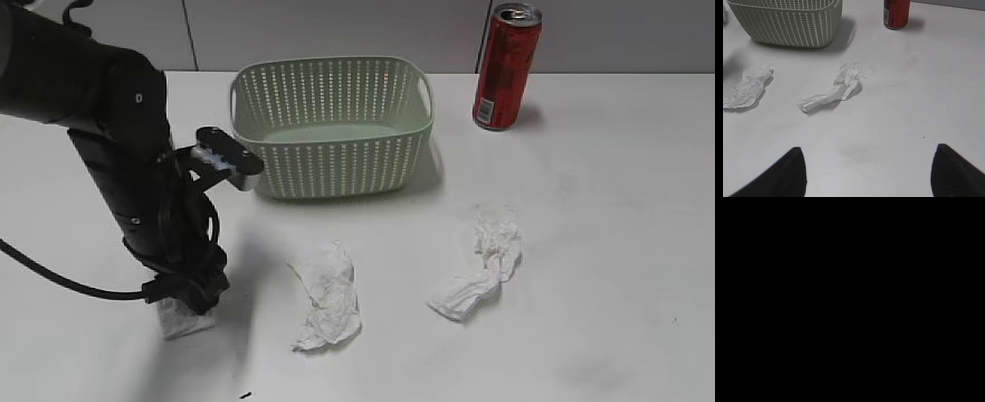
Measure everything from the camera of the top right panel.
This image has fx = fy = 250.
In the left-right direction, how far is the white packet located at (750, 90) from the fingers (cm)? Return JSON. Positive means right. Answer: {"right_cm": -19}
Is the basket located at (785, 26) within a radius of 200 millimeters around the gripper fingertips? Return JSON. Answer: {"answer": false}
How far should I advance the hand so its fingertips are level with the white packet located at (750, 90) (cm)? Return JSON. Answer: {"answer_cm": 30}
